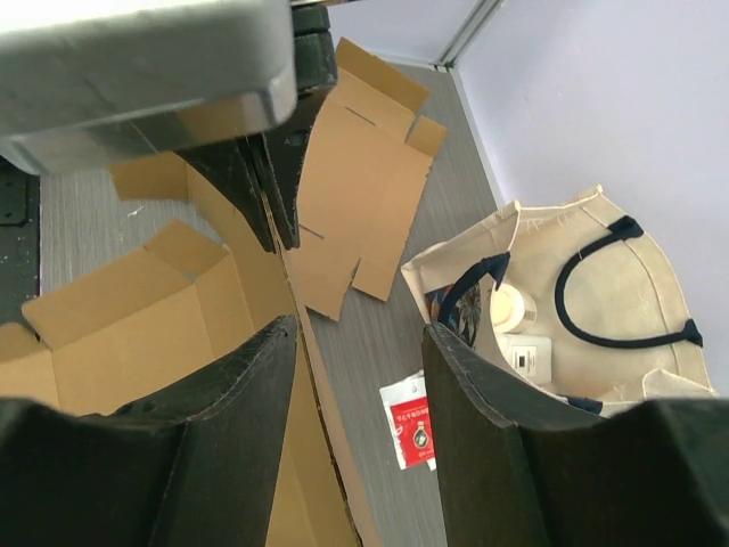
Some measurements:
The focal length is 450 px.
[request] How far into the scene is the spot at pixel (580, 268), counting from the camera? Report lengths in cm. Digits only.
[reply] 62.5
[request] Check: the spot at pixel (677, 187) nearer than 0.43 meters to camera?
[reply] no
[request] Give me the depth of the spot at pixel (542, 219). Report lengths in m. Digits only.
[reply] 0.517
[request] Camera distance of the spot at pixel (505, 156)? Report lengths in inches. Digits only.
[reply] 33.4
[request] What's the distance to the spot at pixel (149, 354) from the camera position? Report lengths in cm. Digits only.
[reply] 47.8
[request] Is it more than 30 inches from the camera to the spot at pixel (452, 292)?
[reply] no
